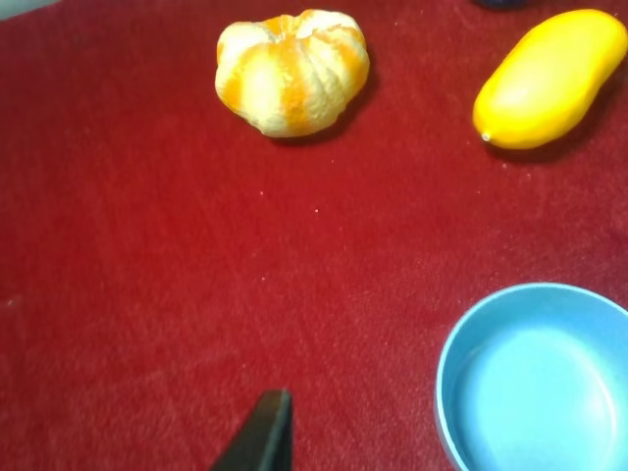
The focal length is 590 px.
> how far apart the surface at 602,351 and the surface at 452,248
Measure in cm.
The distance is about 9.9 cm.
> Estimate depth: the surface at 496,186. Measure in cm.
37.9 cm from the camera.
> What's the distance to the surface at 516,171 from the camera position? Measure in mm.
Close to 383 mm.
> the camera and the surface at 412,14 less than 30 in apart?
yes
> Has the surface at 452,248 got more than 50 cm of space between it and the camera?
no
